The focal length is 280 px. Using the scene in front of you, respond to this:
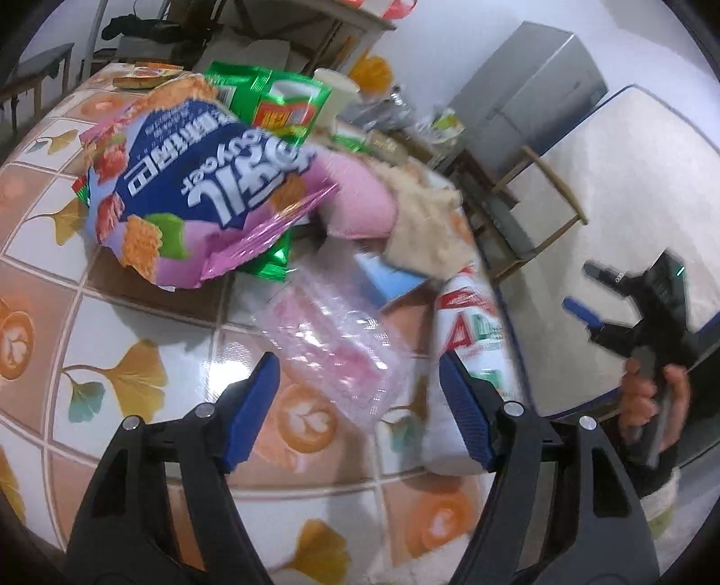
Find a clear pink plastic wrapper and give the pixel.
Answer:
(333,347)

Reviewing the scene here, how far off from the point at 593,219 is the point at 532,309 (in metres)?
0.622

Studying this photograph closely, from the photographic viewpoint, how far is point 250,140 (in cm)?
12.1

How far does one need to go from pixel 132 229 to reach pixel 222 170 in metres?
0.052

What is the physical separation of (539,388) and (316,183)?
145.4cm

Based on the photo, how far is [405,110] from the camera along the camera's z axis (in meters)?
1.264

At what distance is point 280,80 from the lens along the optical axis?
20.5 cm

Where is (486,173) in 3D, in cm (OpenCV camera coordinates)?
(62.3, -56.6, 119.5)

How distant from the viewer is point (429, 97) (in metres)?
1.799

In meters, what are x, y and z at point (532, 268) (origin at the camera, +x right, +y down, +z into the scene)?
(0.963, -0.104, 1.341)

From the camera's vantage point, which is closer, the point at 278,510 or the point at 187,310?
the point at 278,510

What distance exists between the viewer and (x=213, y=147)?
111 mm

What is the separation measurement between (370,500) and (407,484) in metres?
0.031

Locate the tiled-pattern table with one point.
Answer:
(113, 324)

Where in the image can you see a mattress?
(621, 189)

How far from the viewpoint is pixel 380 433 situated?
0.166 metres

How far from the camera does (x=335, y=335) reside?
0.634 feet

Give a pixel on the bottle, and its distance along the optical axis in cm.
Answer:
[473, 342], 17.9 cm

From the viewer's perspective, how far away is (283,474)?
0.395 feet

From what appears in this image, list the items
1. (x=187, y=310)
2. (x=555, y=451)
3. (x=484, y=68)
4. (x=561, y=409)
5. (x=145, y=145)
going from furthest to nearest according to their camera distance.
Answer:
(x=484, y=68) > (x=561, y=409) > (x=187, y=310) > (x=145, y=145) > (x=555, y=451)

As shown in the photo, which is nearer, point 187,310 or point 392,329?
point 187,310
